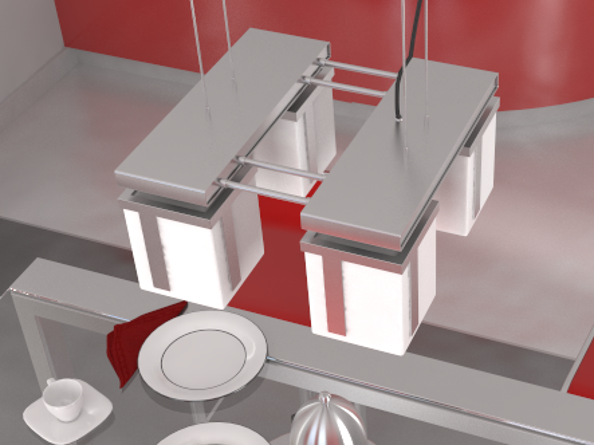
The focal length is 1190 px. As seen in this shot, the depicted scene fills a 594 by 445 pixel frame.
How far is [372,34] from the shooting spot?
13.3 ft

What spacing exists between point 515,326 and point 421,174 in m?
2.38

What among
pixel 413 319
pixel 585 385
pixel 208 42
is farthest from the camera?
pixel 208 42

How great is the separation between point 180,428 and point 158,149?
2.60 ft

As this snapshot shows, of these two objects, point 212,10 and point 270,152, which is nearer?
point 270,152

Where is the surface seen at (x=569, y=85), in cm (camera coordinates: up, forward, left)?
(48, 413, -95)

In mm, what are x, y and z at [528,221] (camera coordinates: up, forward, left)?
(3, 3817, -753)

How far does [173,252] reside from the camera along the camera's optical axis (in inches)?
48.2

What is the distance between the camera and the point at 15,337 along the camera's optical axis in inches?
82.3

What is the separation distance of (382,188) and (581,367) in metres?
1.28

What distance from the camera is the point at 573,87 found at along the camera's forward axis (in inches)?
163

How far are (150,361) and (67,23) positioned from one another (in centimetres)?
288

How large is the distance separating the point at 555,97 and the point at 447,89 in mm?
2994

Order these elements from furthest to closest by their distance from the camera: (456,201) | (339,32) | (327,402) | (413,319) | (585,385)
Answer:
(339,32), (585,385), (327,402), (456,201), (413,319)

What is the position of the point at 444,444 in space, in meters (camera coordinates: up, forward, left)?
(-0.34, 1.82, -0.23)

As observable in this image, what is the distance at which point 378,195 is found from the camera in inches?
44.4

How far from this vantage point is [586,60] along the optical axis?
408cm

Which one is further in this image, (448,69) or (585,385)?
(585,385)

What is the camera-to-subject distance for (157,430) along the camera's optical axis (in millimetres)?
1894

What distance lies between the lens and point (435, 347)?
340cm

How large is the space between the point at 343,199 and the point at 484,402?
857 mm

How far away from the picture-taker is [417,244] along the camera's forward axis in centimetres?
113

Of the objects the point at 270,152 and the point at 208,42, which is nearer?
the point at 270,152
